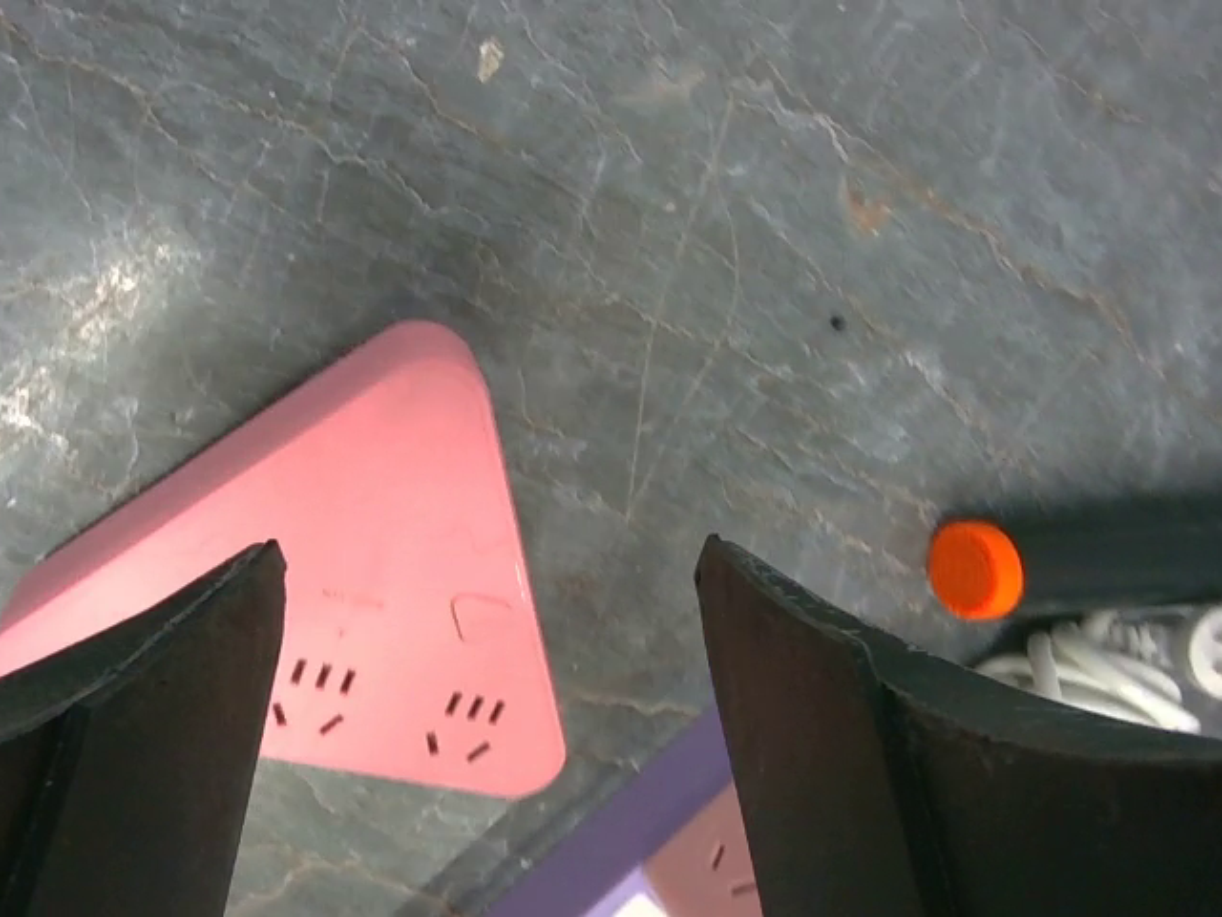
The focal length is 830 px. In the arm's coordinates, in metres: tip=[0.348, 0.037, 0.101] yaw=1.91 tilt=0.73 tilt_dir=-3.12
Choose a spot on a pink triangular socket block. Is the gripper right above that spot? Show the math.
Pink triangular socket block: at (358, 476)
Spot straight below the gripper: (440, 503)
Offset right in the picture ≈ -0.019 m
Offset up in the picture ≈ 0.007 m
Picture right, in the arm's axes = (cos(yaw), sin(yaw)) = (cos(1.91), sin(1.91)) = (-0.333, 0.943)
Picture up, in the arm's axes = (-sin(yaw), cos(yaw)) = (-0.943, -0.333)
Move = offset right · picture right + offset up · picture up = -0.019 · (-0.333, 0.943) + 0.007 · (-0.943, -0.333) = (0.000, -0.020) m
New position = tip + move = (0.348, 0.037) + (0.000, -0.020) = (0.348, 0.017) m
Length of the move = √(0.000² + (-0.020)²) = 0.02000 m
Lined up (within 0.02 m)? 0.02000 ≥ 0.02, so no
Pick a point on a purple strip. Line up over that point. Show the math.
Purple strip: at (644, 812)
Spot straight below the gripper: (440, 503)
Offset right in the picture ≈ 0.074 m
Offset up in the picture ≈ -0.118 m
Picture right, in the arm's axes = (cos(yaw), sin(yaw)) = (cos(1.91), sin(1.91)) = (-0.333, 0.943)
Picture up, in the arm's axes = (-sin(yaw), cos(yaw)) = (-0.943, -0.333)
Move = offset right · picture right + offset up · picture up = 0.074 · (-0.333, 0.943) + (-0.118) · (-0.943, -0.333) = (0.087, 0.109) m
New position = tip + move = (0.348, 0.037) + (0.087, 0.109) = (0.435, 0.146) m
Length of the move = √(0.087² + 0.109²) = 0.139 m
Lined up already (within 0.02 m)? 0.139 ≥ 0.02, so no
